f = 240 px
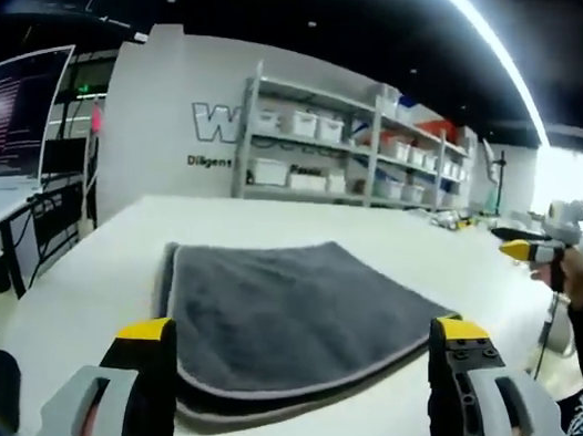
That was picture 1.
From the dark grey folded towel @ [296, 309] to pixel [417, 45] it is 3.18 metres.
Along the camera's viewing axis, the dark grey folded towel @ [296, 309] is 0.27 metres out.
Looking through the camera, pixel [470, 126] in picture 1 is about 3.89 metres away.
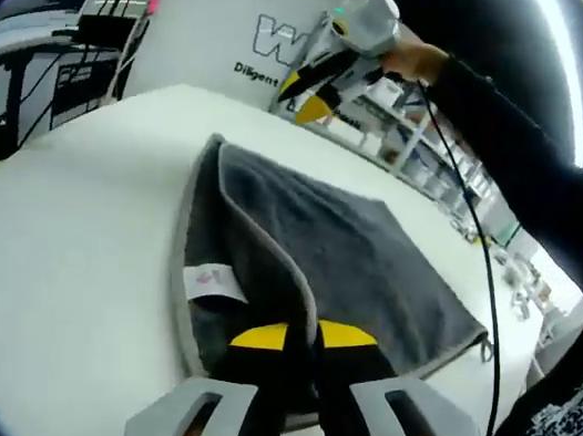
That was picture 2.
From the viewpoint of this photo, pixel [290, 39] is 2.06 metres away.
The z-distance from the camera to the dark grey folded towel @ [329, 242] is 0.24 metres.
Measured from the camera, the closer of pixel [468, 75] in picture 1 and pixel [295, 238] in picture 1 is pixel [295, 238] in picture 1.
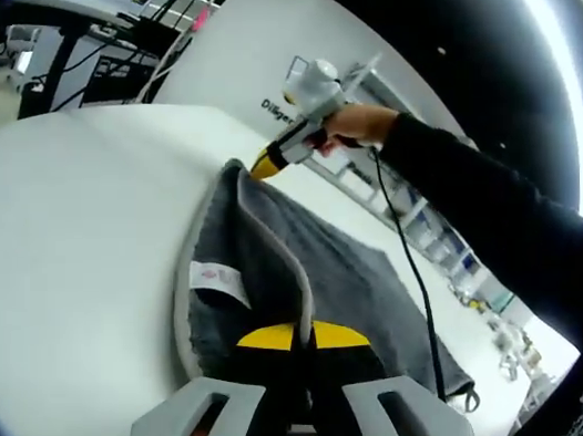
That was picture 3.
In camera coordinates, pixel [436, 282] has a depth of 0.84 metres.
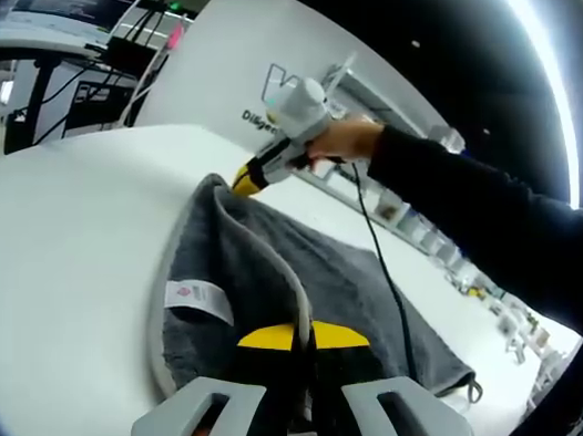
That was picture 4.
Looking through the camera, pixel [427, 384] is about 0.15 metres away.
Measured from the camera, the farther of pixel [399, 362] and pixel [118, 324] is pixel [399, 362].
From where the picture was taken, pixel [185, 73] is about 2.06 metres away.
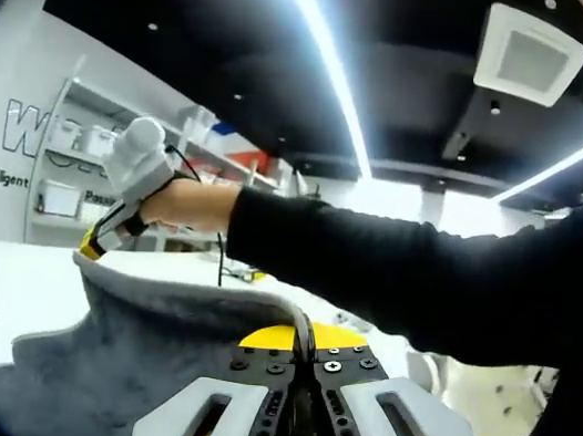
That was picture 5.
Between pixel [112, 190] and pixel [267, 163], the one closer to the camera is pixel [112, 190].
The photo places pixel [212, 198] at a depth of 0.24 metres.
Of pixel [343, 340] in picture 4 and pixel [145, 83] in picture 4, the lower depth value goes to pixel [343, 340] in picture 4.
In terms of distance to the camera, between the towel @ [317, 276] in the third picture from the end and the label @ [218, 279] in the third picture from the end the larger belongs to the towel.
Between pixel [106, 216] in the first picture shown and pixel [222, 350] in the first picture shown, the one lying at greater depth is pixel [106, 216] in the first picture shown.
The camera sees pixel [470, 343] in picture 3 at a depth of 0.42 metres.
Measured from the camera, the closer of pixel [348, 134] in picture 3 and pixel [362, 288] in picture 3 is pixel [362, 288] in picture 3.
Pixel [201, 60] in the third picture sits 2.04 metres from the camera.
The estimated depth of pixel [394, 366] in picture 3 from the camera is 0.16 metres.
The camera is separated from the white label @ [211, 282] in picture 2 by 0.13 metres.
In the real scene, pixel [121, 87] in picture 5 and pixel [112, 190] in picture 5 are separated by 1.22 metres, point to point.
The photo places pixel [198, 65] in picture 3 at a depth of 2.06 metres.
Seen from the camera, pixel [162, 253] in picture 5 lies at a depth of 1.11 metres.
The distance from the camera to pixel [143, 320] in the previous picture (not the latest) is 0.11 metres.
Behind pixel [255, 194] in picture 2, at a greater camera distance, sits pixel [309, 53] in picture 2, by 1.48 metres.
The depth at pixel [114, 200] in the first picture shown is 2.14 metres.
